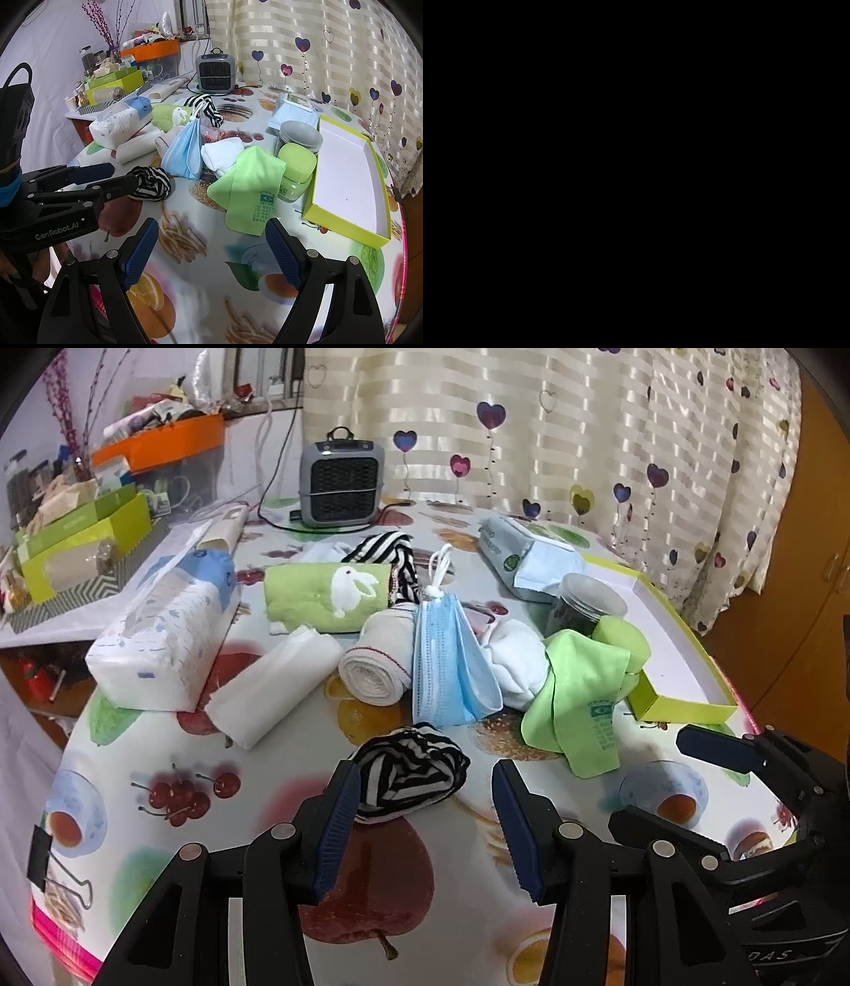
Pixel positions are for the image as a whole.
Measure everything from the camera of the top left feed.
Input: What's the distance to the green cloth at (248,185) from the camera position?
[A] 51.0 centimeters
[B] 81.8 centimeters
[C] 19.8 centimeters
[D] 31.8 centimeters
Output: C
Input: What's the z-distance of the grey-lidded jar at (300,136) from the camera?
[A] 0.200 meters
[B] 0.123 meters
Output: A
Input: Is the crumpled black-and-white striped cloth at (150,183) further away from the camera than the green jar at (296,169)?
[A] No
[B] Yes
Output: B
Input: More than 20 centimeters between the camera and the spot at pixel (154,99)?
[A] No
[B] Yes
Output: B
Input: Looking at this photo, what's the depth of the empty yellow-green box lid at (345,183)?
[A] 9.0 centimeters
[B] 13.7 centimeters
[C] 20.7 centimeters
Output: C
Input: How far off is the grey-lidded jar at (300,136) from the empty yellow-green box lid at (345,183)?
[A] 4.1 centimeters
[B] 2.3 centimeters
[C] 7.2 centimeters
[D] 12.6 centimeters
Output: D
